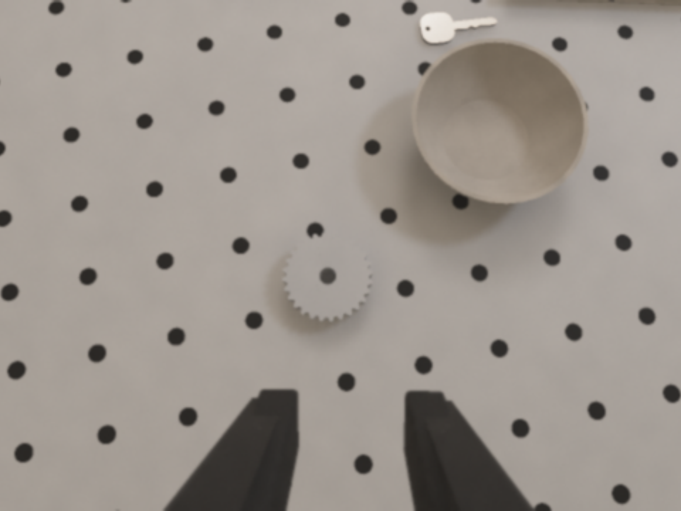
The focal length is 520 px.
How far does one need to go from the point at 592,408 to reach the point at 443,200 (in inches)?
6.43

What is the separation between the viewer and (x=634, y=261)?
347 millimetres

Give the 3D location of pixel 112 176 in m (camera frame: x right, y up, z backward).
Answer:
(-0.155, 0.054, -0.358)

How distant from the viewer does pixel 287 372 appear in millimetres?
333

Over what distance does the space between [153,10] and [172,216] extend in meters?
0.157

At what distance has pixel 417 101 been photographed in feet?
1.083

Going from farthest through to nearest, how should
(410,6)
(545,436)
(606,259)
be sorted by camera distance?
(410,6)
(606,259)
(545,436)

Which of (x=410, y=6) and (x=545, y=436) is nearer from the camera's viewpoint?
(x=545, y=436)

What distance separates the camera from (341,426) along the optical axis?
1.071 feet

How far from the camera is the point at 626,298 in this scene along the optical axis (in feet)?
1.124

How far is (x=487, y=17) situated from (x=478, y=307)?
0.701ft

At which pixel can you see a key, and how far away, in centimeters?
[447,27], 37.7 centimeters

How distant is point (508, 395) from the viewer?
0.330 metres

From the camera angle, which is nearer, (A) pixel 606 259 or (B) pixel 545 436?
(B) pixel 545 436

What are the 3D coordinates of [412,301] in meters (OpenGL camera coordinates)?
(0.047, -0.030, -0.342)

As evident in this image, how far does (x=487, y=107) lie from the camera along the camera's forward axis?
1.196ft

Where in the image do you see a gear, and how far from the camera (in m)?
(319, 263), 0.332 m

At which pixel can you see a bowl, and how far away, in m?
[500,121], 0.363 m

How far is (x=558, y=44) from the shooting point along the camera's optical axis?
0.379 metres

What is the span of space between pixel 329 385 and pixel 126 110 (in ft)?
0.772
